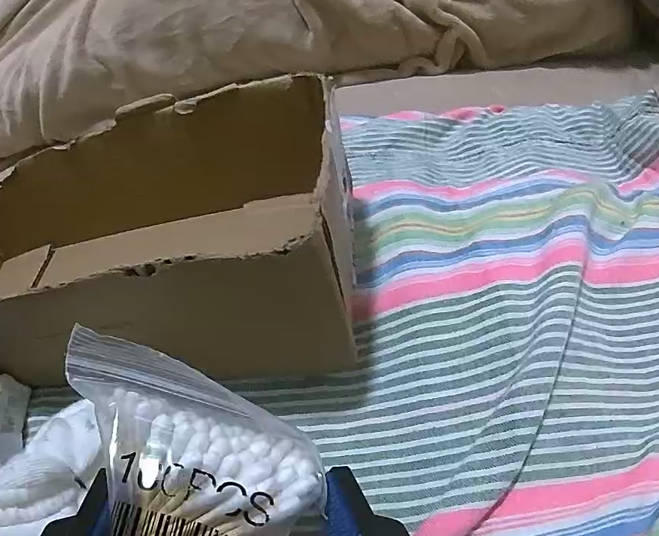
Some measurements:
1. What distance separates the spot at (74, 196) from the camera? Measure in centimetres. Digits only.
25
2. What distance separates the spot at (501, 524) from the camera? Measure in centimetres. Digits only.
12
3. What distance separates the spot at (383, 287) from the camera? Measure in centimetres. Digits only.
19
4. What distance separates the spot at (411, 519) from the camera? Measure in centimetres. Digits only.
13
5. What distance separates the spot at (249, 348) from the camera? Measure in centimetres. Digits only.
15
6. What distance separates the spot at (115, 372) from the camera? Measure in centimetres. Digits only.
10
